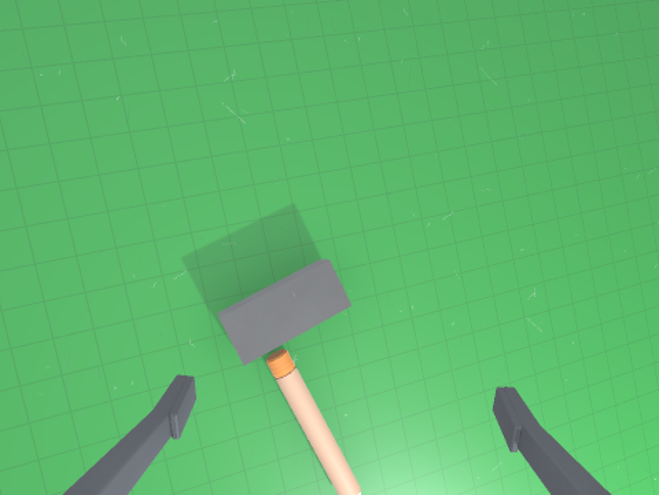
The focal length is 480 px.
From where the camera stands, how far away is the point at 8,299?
245 mm

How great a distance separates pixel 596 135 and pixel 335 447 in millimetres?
274

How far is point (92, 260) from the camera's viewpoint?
255 mm

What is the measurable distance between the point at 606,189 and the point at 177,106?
0.957 feet

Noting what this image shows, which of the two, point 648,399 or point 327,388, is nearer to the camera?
point 327,388

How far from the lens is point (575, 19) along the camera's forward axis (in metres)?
0.334

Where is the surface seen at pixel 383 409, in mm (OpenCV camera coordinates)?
(34, 100, 297)

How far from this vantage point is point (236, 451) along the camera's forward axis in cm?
27.4

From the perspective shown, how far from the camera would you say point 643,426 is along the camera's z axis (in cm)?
34.9

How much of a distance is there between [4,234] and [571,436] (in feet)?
1.218

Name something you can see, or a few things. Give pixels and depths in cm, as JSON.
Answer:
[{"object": "marker", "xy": [312, 422], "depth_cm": 27.2}, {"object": "block", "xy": [284, 310], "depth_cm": 26.1}]

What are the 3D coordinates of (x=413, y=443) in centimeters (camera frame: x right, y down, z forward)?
(5.3, 12.3, 30.3)

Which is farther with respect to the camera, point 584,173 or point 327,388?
point 584,173

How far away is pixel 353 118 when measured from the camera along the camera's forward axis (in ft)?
0.960

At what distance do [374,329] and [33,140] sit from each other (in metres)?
0.214

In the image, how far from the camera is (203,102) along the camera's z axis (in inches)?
10.63

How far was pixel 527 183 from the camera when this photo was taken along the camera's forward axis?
12.76 inches
